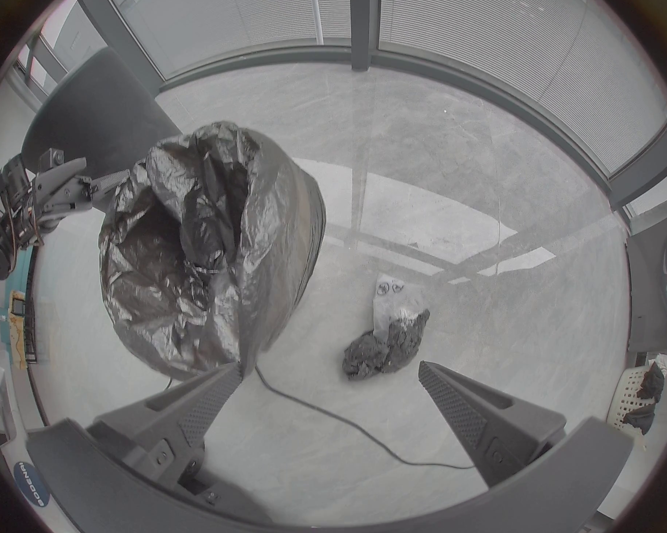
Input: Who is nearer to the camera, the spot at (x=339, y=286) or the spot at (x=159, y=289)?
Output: The nearer one is the spot at (x=159, y=289).
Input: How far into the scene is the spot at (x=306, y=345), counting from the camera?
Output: It's roughly 0.321 m from the lens.
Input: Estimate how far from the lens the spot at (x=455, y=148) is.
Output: Depth: 0.385 m.
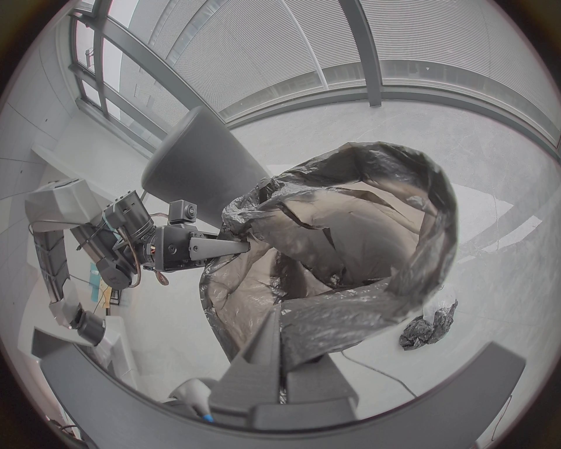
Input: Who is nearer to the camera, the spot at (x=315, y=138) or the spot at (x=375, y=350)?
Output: The nearer one is the spot at (x=375, y=350).
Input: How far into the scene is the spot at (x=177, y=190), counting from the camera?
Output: It's roughly 0.355 m from the lens.
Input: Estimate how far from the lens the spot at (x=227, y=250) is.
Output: Depth: 0.162 m.
